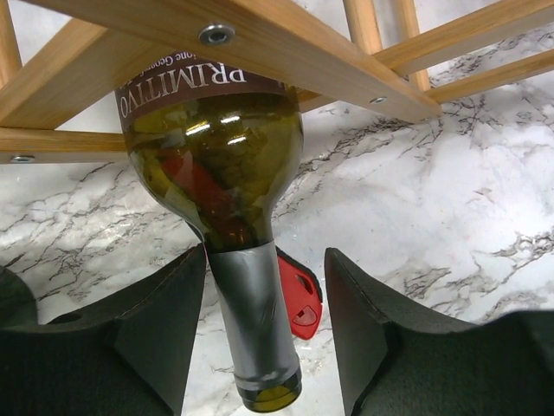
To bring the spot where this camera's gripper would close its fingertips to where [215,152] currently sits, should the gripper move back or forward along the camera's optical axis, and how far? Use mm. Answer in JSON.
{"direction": "back", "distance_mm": 32}

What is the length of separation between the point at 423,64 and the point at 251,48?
97 millimetres

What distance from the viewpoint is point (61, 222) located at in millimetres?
209

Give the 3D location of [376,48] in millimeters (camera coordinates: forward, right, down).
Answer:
(148, 42, -71)

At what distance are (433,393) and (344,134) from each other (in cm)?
20.8

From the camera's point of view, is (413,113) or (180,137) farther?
(413,113)

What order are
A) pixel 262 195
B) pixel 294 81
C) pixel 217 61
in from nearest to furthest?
pixel 217 61, pixel 294 81, pixel 262 195

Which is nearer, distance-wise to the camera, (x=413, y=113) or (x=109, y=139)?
(x=109, y=139)

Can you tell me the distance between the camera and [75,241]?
0.21 metres

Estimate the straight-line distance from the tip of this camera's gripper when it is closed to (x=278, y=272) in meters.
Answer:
0.01

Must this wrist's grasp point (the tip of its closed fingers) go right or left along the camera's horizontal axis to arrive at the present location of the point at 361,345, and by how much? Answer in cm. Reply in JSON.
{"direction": "right", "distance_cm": 2.7}

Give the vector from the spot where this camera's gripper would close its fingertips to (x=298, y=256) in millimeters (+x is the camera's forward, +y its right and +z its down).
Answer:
(86, 19, 11)

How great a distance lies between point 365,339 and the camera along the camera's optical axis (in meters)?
0.08

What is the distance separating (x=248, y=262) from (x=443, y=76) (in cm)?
22.2

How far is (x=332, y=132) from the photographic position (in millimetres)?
241

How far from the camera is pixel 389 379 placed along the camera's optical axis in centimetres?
6.4

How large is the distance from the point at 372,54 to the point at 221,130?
81 mm

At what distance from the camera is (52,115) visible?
116 mm

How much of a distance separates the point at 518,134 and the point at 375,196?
134 millimetres

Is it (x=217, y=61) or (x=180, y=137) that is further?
(x=180, y=137)

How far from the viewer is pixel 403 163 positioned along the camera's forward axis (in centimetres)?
25.0

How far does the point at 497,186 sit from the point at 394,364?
257 millimetres

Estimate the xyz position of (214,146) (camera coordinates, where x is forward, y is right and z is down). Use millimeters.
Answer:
(117, -23, -23)

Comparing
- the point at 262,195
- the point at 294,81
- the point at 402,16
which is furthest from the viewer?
the point at 402,16

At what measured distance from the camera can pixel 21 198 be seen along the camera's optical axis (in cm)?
20.5

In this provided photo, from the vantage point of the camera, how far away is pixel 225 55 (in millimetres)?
79

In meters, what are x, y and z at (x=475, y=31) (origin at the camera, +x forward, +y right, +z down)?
(0.124, 0.072, -0.067)
